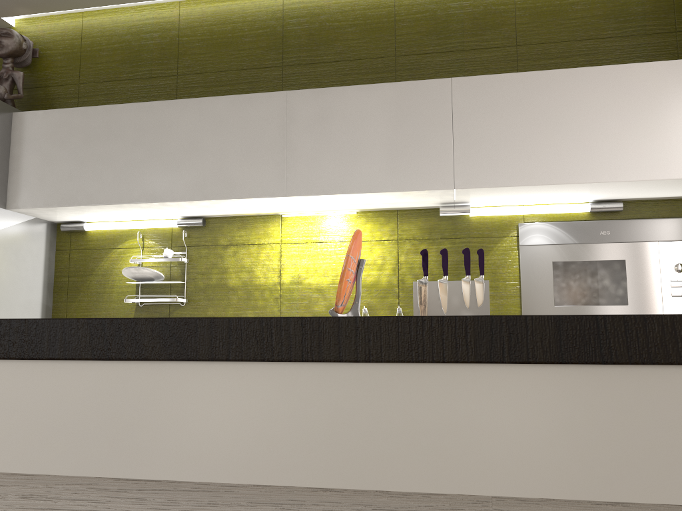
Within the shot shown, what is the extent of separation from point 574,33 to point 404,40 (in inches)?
28.2

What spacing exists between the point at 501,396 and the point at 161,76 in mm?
2629

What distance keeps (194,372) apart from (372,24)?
2.31 m

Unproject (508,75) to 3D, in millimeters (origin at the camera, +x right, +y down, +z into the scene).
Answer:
(621, -668, 2191)

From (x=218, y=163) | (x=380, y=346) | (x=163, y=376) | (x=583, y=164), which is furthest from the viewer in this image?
(x=218, y=163)

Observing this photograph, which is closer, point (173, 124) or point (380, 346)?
point (380, 346)

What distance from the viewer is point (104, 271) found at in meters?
2.77

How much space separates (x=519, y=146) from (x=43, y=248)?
215cm

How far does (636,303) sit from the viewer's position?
231cm

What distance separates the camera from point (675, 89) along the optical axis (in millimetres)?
2074

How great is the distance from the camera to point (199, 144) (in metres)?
2.39

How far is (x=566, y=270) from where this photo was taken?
2.38 metres

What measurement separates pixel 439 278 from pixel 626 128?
0.90m

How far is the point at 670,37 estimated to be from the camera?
2.42 meters

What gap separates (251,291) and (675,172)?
1716 millimetres

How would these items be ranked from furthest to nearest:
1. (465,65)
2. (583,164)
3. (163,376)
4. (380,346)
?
1. (465,65)
2. (583,164)
3. (163,376)
4. (380,346)

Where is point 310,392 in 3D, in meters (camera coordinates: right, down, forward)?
(-0.04, 0.16, 0.69)

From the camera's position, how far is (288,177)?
90.6 inches

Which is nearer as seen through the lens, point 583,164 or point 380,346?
point 380,346

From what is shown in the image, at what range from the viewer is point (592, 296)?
234 centimetres

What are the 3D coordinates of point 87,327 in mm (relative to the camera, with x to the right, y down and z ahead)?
(-321, 91, 749)

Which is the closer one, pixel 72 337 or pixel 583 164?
pixel 72 337

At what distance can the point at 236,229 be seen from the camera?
2.67 meters
